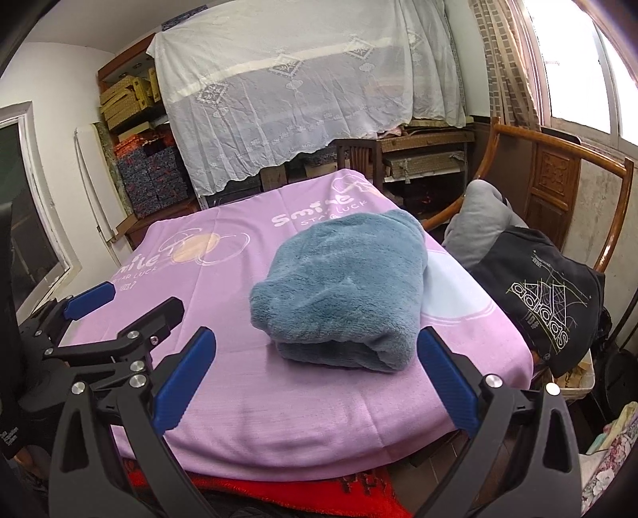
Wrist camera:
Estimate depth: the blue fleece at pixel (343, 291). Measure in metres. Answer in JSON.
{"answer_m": 0.225}
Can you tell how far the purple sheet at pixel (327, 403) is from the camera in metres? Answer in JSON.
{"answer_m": 0.217}
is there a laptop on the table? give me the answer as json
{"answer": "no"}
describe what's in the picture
a cluttered room where two black gripper arms with blue pads reach toward a folded blue fleece on a table covered with a purple printed cloth, with a wooden chair holding dark and grey clothes next to it.
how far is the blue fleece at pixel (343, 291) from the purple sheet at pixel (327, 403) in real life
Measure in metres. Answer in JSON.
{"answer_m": 0.116}
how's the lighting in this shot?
it's lit by daylight, with the window at the upper right blown out to white.
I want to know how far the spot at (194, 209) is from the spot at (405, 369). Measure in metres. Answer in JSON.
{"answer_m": 1.596}
